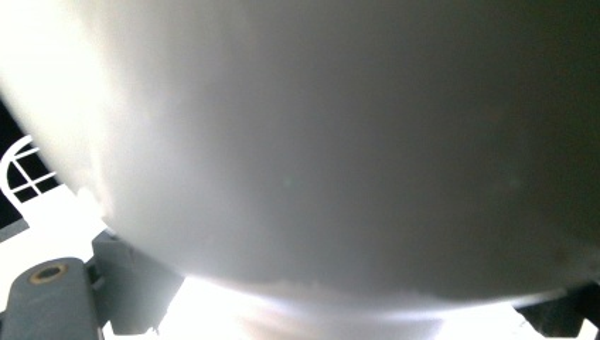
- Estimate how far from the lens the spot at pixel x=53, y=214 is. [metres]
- 0.242 metres from the camera.
